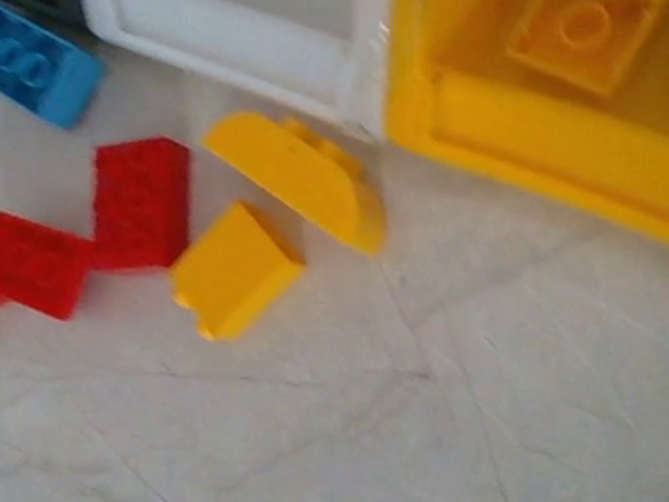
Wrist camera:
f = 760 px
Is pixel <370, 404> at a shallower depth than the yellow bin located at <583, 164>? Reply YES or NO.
NO
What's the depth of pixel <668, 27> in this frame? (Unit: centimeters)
23.4 cm
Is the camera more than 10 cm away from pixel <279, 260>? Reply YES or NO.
YES
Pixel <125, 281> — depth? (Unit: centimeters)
29.2 cm
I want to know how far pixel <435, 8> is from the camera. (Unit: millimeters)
202 mm
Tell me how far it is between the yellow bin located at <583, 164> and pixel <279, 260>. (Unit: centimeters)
10.0 cm
